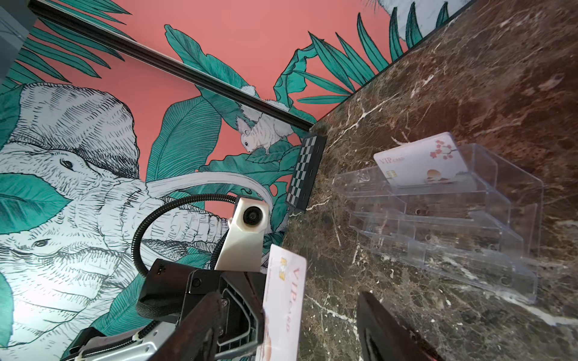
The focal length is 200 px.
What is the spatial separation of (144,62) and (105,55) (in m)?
0.109

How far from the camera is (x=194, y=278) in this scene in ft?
0.624

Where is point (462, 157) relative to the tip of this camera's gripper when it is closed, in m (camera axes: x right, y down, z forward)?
(0.147, -0.073, 0.073)

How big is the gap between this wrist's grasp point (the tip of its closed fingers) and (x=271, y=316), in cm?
4.4

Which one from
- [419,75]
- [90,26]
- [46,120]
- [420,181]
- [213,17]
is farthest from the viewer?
[90,26]

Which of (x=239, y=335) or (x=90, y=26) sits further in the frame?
(x=90, y=26)

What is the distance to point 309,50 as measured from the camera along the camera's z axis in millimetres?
519

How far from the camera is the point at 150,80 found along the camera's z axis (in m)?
0.704

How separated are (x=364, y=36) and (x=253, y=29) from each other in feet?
0.887

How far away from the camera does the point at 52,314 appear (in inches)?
23.41

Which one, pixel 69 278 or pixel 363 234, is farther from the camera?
pixel 69 278

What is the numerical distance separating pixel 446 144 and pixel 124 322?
926 millimetres

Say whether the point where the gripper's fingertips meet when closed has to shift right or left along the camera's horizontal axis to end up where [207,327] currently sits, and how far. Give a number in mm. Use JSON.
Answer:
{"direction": "left", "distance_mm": 32}

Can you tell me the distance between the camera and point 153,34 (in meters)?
0.624

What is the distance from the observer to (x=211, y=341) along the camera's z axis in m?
0.084

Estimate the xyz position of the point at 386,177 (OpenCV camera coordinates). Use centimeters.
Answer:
(12.4, -1.0, 25.0)

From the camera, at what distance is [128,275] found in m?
0.658

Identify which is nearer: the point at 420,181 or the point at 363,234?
the point at 420,181

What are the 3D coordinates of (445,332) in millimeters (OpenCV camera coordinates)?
(177, 152, 224)

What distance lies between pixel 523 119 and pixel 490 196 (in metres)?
0.122

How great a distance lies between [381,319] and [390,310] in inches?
10.83

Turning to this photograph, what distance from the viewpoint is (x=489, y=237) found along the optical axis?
21.2cm

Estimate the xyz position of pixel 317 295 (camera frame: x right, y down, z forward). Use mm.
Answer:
(73, 238, 469)

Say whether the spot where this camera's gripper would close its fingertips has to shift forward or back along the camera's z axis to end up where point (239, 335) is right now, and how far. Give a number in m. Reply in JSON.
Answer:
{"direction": "forward", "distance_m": 0.061}

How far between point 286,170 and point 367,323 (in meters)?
0.773

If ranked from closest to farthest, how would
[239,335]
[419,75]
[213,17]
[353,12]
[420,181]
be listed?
[239,335]
[420,181]
[419,75]
[353,12]
[213,17]

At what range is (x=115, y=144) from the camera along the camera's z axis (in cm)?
66.1
